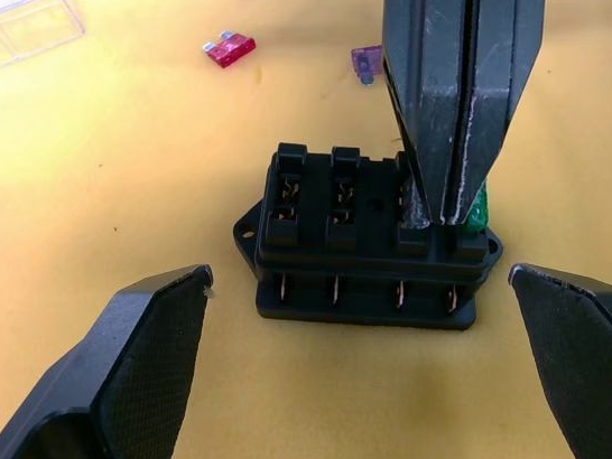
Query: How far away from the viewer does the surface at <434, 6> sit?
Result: 8.6 centimetres.
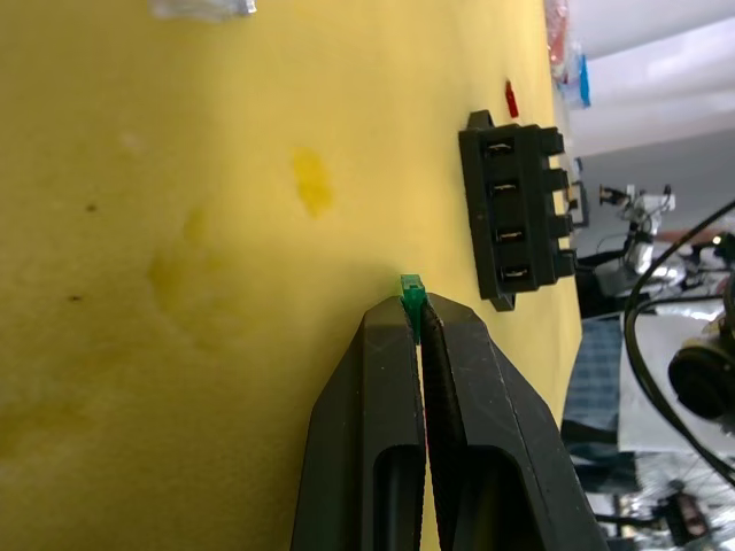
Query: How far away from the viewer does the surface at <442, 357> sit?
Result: 7.3 centimetres.
